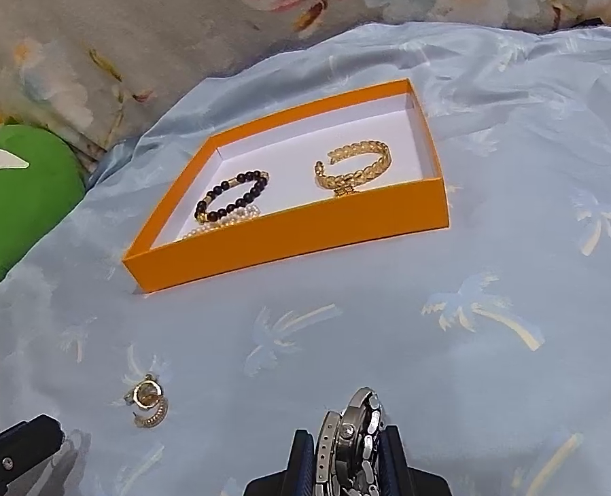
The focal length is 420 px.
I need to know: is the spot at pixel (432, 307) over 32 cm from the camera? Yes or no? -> no
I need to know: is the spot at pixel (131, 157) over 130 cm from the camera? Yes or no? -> no
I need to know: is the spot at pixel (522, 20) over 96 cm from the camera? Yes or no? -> no
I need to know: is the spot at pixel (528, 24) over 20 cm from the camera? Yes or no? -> yes
